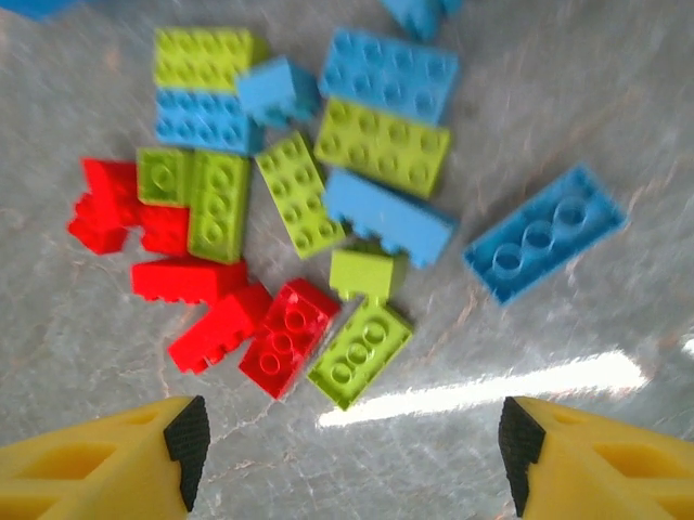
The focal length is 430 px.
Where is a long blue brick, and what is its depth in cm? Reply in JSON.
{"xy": [572, 213], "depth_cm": 18.2}
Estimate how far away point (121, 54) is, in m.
0.278
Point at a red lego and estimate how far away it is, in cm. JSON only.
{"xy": [301, 311], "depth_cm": 23.1}
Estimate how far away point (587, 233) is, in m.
0.181
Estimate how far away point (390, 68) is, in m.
0.201
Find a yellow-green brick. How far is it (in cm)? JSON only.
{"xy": [287, 167], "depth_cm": 23.7}
